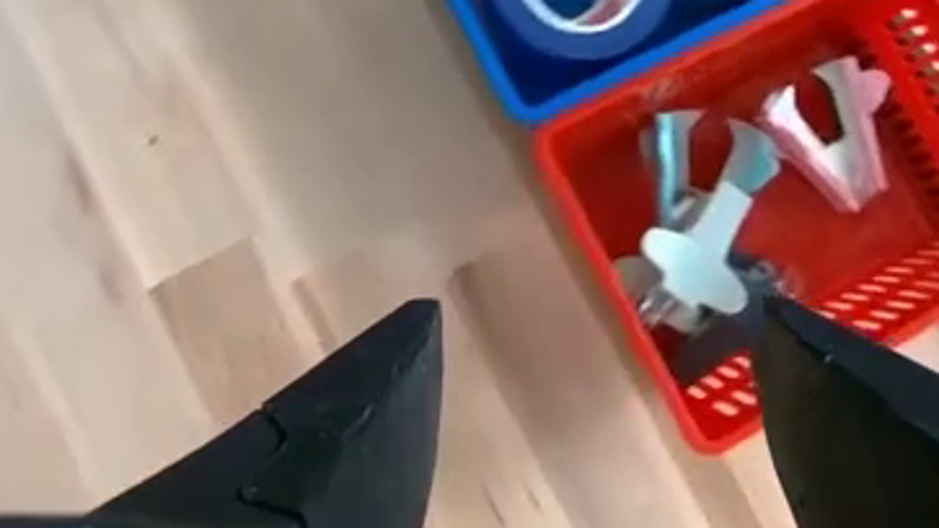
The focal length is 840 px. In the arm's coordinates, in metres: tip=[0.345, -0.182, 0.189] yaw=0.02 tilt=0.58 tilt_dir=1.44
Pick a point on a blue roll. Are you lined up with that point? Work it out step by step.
Blue roll: pixel (585, 19)
Where the gripper would land: (506, 360)
Offset right in the picture: about 0.024 m
Offset up in the picture: about 0.116 m
Picture right, in the arm's axes = (cos(yaw), sin(yaw)) = (cos(0.02), sin(0.02)) = (1.000, 0.020)
Picture up, in the arm's axes = (-sin(yaw), cos(yaw)) = (-0.020, 1.000)
Move = offset right * picture right + offset up * picture up = 0.024 * (1.000, 0.020) + 0.116 * (-0.020, 1.000) = (0.022, 0.116) m
Goal = tip + move = (0.345, -0.182) + (0.022, 0.116) = (0.367, -0.066) m
Length of the move = sqrt(0.022^2 + 0.116^2) = 0.118 m
Lined up (within 0.02 m)? 0.118 >= 0.02, so no
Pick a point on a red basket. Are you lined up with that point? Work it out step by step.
Red basket: pixel (885, 265)
Where the gripper would land: (506, 360)
Offset right in the picture: about 0.144 m
Offset up in the picture: about 0.036 m
Picture right, in the arm's axes = (cos(yaw), sin(yaw)) = (cos(0.02), sin(0.02)) = (1.000, 0.020)
Picture up, in the arm's axes = (-sin(yaw), cos(yaw)) = (-0.020, 1.000)
Move = offset right * picture right + offset up * picture up = 0.144 * (1.000, 0.020) + 0.036 * (-0.020, 1.000) = (0.143, 0.039) m
Goal = tip + move = (0.345, -0.182) + (0.143, 0.039) = (0.488, -0.143) m
Length of the move = sqrt(0.143^2 + 0.039^2) = 0.148 m
Lined up (within 0.02 m)? 0.148 >= 0.02, so no
